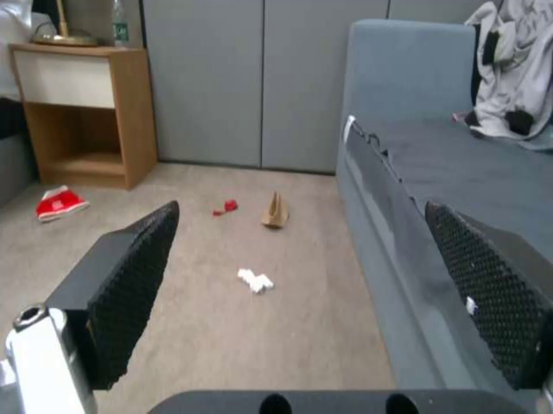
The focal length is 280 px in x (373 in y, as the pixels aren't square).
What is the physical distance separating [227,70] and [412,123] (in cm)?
86.2

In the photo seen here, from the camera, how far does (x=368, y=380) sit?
599mm

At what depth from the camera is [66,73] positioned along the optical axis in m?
1.08

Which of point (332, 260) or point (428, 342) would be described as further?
point (332, 260)

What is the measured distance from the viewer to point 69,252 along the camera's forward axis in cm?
87.4

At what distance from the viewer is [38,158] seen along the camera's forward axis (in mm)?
1241

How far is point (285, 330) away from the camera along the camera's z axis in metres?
0.69

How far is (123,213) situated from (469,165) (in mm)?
1135

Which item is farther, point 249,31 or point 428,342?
point 249,31

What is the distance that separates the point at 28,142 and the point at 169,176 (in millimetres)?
608

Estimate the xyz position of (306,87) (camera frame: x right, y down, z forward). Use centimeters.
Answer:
(14.5, -44.0, 137.7)

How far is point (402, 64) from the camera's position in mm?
1134

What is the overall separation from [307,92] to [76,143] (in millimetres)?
1215

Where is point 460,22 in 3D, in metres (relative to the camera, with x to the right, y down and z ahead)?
(0.795, -0.599, 1.201)

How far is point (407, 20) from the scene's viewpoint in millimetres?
1125

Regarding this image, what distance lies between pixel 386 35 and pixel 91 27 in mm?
1345

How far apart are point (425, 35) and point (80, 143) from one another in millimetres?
1702

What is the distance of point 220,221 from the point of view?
41.96 inches

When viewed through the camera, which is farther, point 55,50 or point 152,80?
point 152,80

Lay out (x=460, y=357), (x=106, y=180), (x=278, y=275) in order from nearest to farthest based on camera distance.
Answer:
1. (x=460, y=357)
2. (x=278, y=275)
3. (x=106, y=180)

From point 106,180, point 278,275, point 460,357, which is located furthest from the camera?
point 106,180

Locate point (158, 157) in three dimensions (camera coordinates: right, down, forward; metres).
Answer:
(-0.658, -0.206, 1.550)

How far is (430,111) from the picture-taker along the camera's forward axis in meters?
1.16
